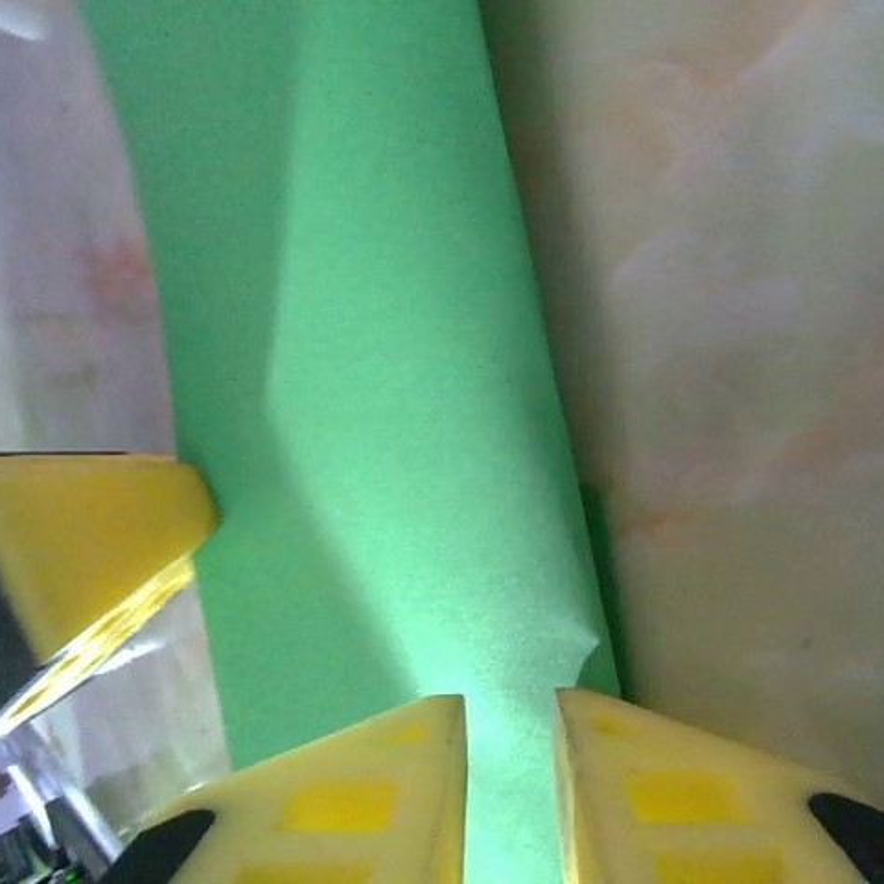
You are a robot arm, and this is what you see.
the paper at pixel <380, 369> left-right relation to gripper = left
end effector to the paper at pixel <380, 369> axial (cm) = 2.8
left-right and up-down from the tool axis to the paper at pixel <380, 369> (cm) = 1.8 left and 3.9 up
